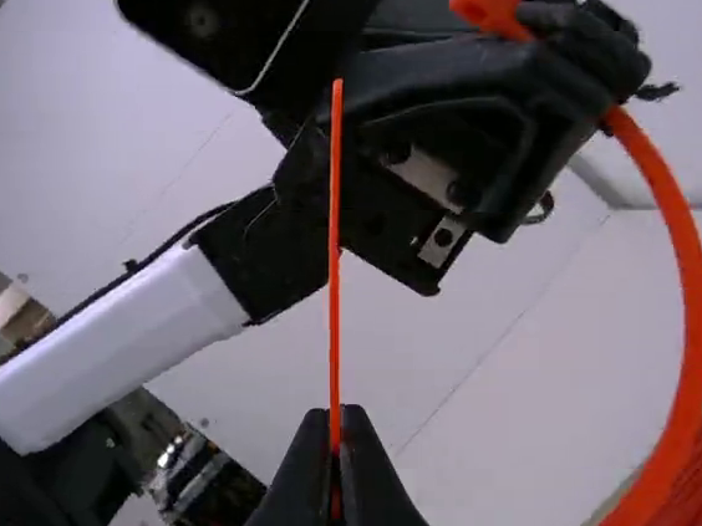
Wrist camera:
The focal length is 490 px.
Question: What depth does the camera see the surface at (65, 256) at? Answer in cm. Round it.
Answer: 79

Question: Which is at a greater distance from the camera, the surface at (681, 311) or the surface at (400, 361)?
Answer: surface at (400, 361)

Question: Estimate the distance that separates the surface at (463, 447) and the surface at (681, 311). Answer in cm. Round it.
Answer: 34

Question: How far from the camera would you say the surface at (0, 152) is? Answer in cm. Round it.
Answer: 77

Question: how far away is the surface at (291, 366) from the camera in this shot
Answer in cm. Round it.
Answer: 85

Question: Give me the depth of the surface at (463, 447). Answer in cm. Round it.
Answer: 73

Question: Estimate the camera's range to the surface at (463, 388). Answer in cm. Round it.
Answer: 85

